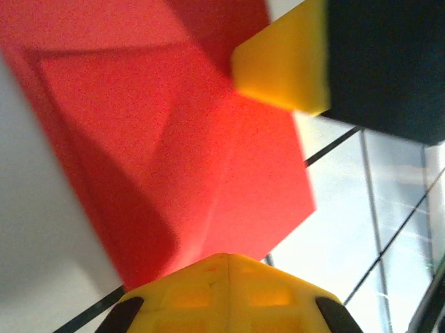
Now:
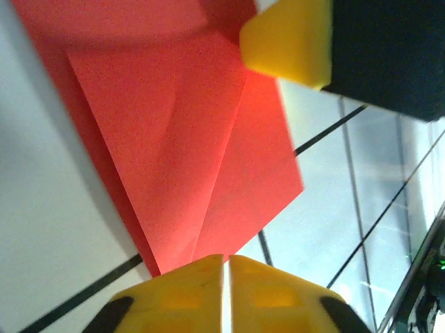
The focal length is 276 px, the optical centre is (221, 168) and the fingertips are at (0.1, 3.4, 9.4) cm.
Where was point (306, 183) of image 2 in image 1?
[319, 199]
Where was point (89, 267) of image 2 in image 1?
[59, 306]
